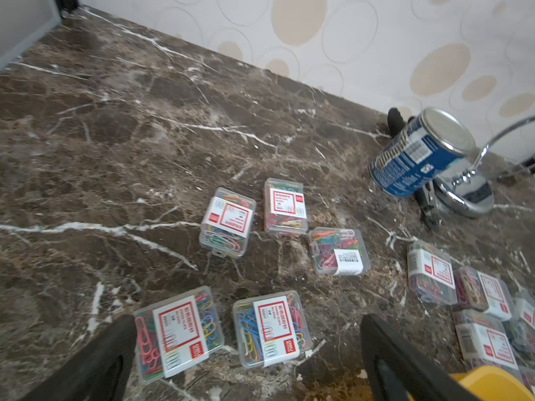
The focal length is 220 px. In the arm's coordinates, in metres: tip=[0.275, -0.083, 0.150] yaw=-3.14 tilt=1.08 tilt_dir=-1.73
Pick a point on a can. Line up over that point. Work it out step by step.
Can: at (435, 139)
Going straight down, the gripper lands at: (207, 344)
Offset right in the image ≈ 0.278 m
Offset up in the image ≈ 0.224 m
Image right, in the arm's axes = (cos(yaw), sin(yaw)) = (cos(-3.14), sin(-3.14)) = (-1.000, -0.002)
Image up, in the arm's axes = (-sin(yaw), cos(yaw)) = (0.002, -1.000)
Move = offset right × image right + offset up × image up = 0.278 × (-1.000, -0.002) + 0.224 × (0.002, -1.000) = (-0.278, -0.225) m
New position = tip + move = (0.275, -0.083) + (-0.278, -0.225) = (-0.003, -0.308) m
Distance to move = √((-0.278)² + (-0.225)²) = 0.358 m
Lined up to begin with (within 0.02 m)? 0.358 ≥ 0.02, so no
